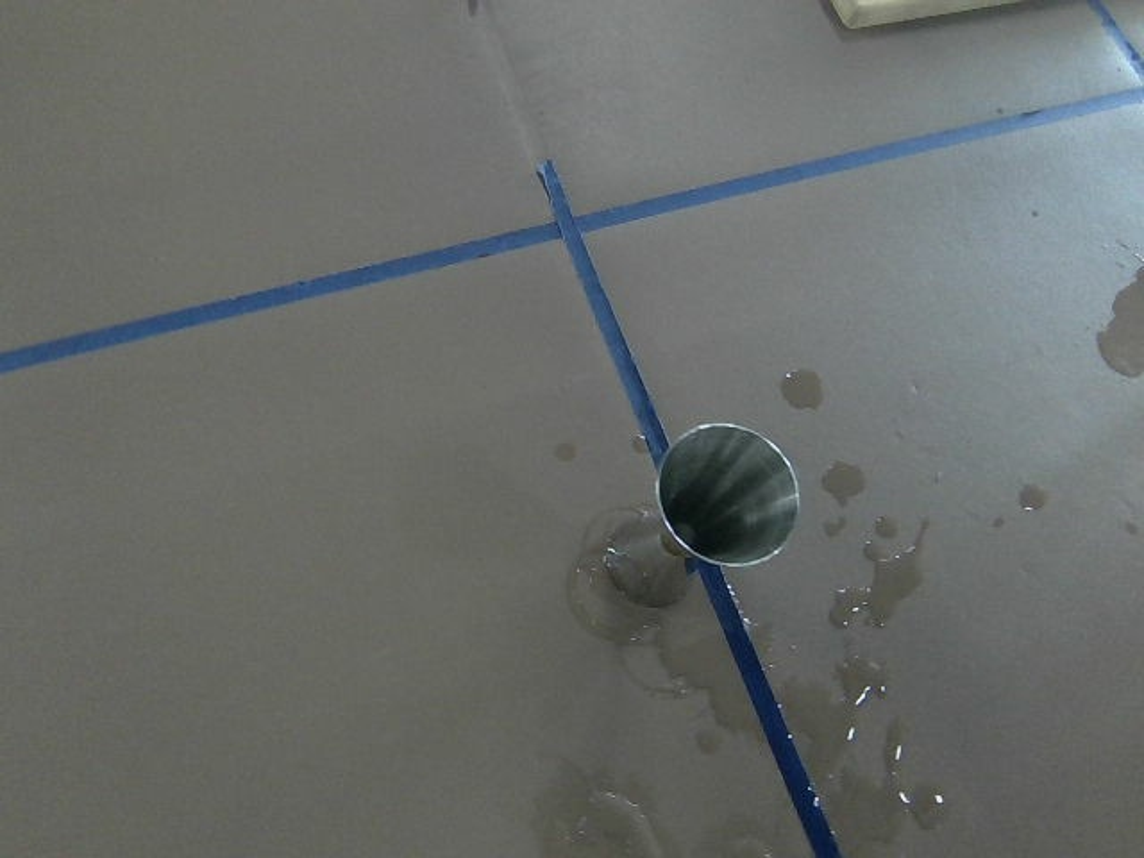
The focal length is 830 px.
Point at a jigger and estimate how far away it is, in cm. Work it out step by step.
Pixel: (740, 465)
Edges: (657, 491), (759, 560)
Apparent size = sqrt((759 - 657)^2 + (560 - 491)^2) = 123 px
Actual size ≈ 4.0 cm
Depth = focal length * actual size / apparent size = 830 * 4.0 / 123 = 27.0 cm
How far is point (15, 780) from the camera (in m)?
0.314
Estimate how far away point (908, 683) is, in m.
0.372
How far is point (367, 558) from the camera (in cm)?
35.9
